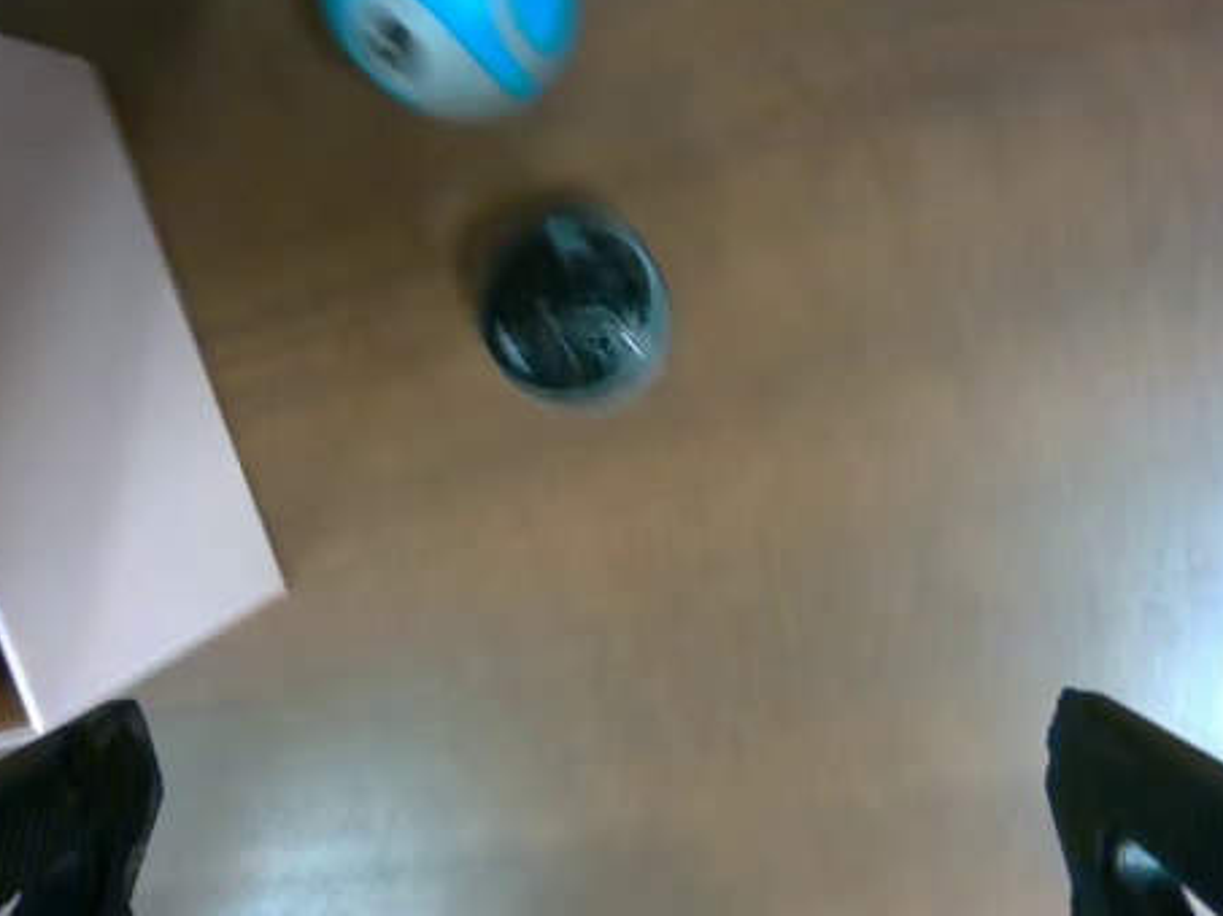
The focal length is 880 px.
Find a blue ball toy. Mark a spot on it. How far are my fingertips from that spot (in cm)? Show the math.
Where the fingertips would meet: at (576, 748), depth: about 9.5 cm
Blue ball toy: at (452, 12), depth: about 20.2 cm
Ahead = object depth - fingertip depth = 20.2 - 9.5 = 10.7 cm
Right of the fingertips: about -2.9 cm
Down from the fingertips: about -13.1 cm
Distance = sqrt(ahead^2 + right^2 + down^2) = sqrt(10.7^2 + (-2.9)^2 + (-13.1)^2) = 17.2 cm
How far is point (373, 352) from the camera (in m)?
0.282
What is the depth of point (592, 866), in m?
0.295
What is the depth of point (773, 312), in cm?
24.8
